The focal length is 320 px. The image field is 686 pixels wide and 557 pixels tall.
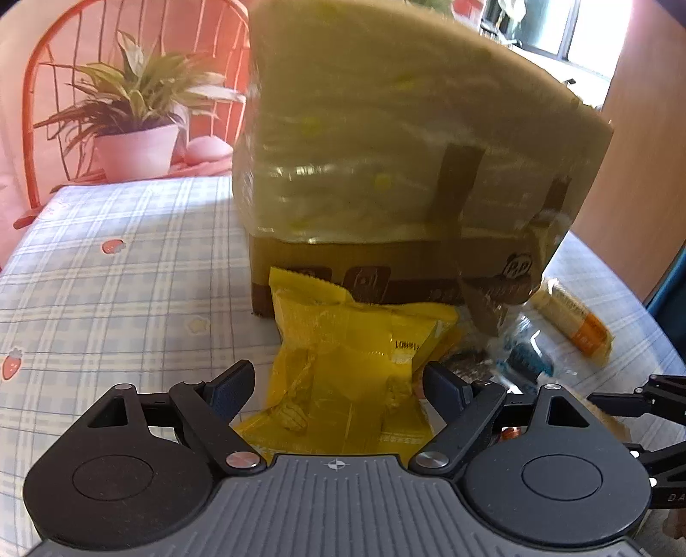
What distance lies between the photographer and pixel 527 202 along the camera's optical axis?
0.206m

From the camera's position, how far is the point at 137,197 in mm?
334

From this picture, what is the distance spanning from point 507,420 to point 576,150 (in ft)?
0.718

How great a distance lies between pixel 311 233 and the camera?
0.606ft

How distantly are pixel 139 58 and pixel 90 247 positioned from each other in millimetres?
286

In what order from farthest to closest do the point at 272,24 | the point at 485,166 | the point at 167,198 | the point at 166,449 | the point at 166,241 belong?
1. the point at 167,198
2. the point at 166,241
3. the point at 485,166
4. the point at 272,24
5. the point at 166,449

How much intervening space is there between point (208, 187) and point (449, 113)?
0.318m

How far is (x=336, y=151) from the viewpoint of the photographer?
0.499 feet

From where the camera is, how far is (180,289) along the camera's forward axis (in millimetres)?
241

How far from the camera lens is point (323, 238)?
18.8 centimetres

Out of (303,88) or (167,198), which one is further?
(167,198)

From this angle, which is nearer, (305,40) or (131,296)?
(305,40)

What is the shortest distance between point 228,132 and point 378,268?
0.408m

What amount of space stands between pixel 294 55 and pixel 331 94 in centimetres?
2.6

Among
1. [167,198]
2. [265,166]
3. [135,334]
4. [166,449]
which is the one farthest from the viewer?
[167,198]

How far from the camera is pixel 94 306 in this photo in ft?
0.684

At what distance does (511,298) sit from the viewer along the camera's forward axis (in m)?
0.298

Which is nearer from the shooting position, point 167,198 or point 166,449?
point 166,449

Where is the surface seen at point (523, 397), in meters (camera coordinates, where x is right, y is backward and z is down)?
(0.060, -0.086, 0.035)

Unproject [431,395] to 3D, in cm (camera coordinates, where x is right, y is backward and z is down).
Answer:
(3.9, -12.2, 4.4)

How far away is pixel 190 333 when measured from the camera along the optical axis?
0.214 m

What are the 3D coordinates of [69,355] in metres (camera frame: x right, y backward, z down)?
(-0.197, -0.172, 0.050)

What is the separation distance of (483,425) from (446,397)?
0.037m
